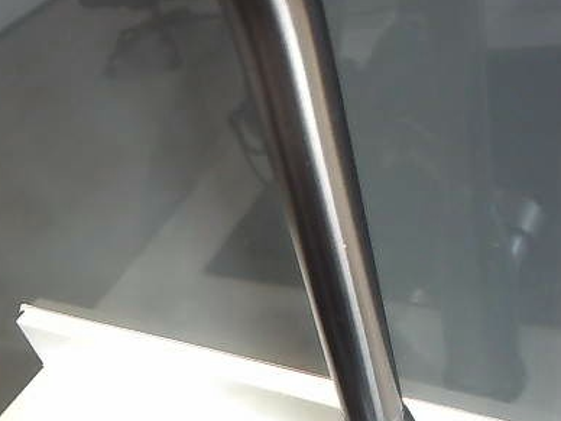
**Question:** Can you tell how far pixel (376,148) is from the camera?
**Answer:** About 10.4 inches.

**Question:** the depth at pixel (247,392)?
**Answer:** About 16.0 inches.

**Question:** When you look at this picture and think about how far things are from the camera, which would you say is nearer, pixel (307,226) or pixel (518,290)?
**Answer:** Pixel (307,226).

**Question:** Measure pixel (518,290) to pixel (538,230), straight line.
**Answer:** About 1.3 inches.

